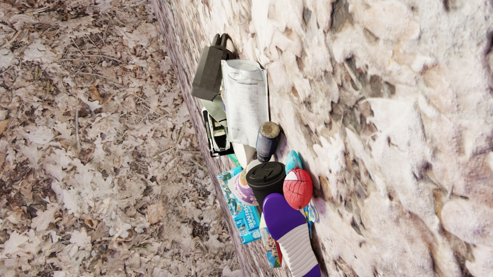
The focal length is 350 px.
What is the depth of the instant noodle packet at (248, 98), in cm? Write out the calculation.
Edges: (247, 59), (252, 147)
Actual size parallel to the image plane ≈ 23.4 cm
Apparent size = √((252 - 247)² + (147 - 59)²) = 88 px
Distance from the camera = focal length · actual size / apparent size = 350 · 23.4 / 88 = 93.1 cm
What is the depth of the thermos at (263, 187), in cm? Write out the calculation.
Edges: (248, 185), (284, 167)
Actual size parallel to the image plane ≈ 10.8 cm
Apparent size = √((284 - 248)² + (185 - 167)²) = 40 px
Distance from the camera = focal length · actual size / apparent size = 350 · 10.8 / 40 = 94.5 cm
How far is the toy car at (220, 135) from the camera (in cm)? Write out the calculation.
Edges: (203, 108), (213, 157)
Actual size parallel to the image plane ≈ 17.6 cm
Apparent size = √((213 - 203)² + (157 - 108)²) = 50 px
Distance from the camera = focal length · actual size / apparent size = 350 · 17.6 / 50 = 123.2 cm
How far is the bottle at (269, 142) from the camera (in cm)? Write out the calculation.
Edges: (271, 121), (264, 162)
Actual size parallel to the image plane ≈ 10.7 cm
Apparent size = √((271 - 264)² + (162 - 121)²) = 42 px
Distance from the camera = focal length · actual size / apparent size = 350 · 10.7 / 42 = 89.2 cm
